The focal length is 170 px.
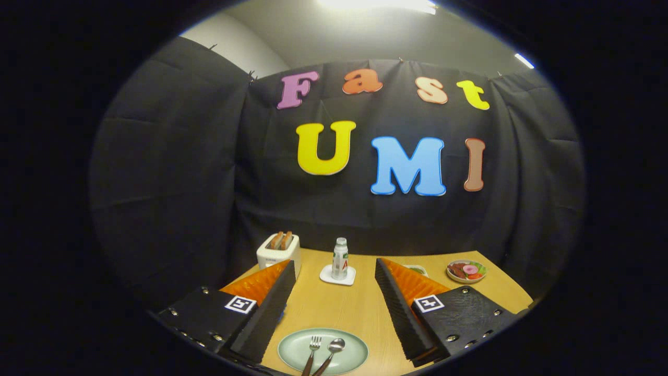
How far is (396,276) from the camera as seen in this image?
105mm
